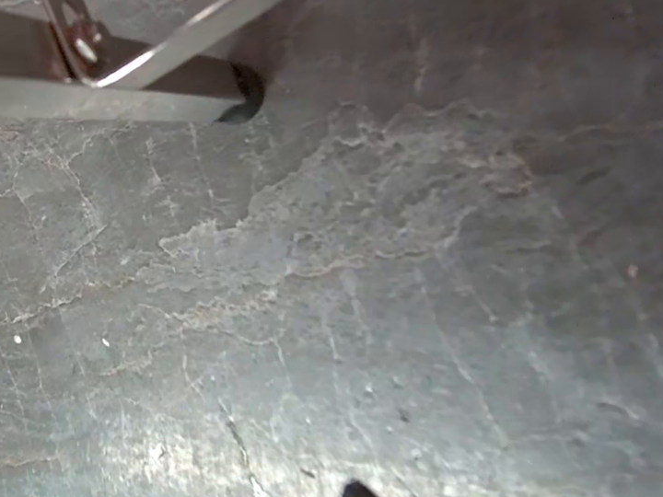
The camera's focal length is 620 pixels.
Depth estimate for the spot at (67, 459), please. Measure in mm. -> ~210 millimeters
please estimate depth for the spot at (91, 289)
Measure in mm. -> ~197 millimeters
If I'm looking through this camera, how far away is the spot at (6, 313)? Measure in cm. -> ~21 centimeters
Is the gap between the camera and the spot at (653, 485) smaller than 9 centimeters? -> no
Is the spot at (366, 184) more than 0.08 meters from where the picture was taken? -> yes
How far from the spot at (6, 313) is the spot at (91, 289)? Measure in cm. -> ~4 centimeters
